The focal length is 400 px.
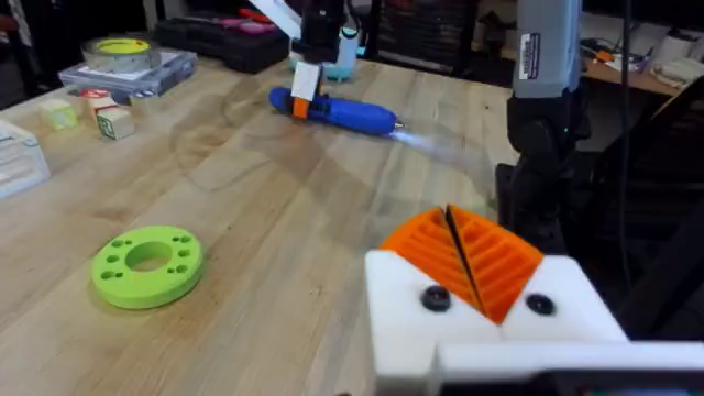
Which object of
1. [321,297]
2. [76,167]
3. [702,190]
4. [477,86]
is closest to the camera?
[321,297]

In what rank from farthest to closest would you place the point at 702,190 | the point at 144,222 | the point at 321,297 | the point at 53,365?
the point at 702,190 → the point at 144,222 → the point at 321,297 → the point at 53,365

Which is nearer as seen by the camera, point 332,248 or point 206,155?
point 332,248

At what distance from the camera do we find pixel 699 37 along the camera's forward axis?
4.688 ft

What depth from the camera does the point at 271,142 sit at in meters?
0.58

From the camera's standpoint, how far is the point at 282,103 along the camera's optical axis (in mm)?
646

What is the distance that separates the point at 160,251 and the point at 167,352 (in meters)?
0.10

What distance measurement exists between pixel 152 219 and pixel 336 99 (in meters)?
0.33

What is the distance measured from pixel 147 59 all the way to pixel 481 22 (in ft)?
4.28

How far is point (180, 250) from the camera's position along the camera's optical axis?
36.1 centimetres

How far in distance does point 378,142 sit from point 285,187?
0.19 metres

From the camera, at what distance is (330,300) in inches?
14.10

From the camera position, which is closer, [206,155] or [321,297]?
[321,297]

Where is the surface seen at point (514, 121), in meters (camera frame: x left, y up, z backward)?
(-0.182, 0.088, -0.440)

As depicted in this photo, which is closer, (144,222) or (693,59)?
(144,222)

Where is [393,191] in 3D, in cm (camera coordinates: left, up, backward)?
(-5.7, 1.3, -51.1)

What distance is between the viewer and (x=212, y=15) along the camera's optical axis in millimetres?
859

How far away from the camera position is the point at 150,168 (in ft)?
1.62

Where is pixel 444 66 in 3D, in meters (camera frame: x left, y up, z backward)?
(-0.369, 0.519, -1.537)

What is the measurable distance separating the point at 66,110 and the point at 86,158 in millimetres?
98

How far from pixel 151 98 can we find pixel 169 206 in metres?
0.24

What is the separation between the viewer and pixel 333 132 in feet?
2.06

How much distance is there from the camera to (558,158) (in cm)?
43.2
